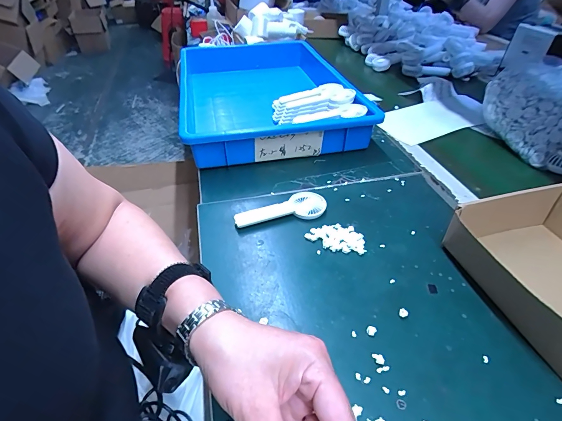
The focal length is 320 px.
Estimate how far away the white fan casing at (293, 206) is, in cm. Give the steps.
Edges: (233, 216), (326, 204)
True span ≈ 14.4 cm
Span in pixels = sqrt((326 - 233)^2 + (216 - 204)^2) = 94 px
Depth = focal length * true span / span in pixels = 320 * 14.4 / 94 = 49.0 cm
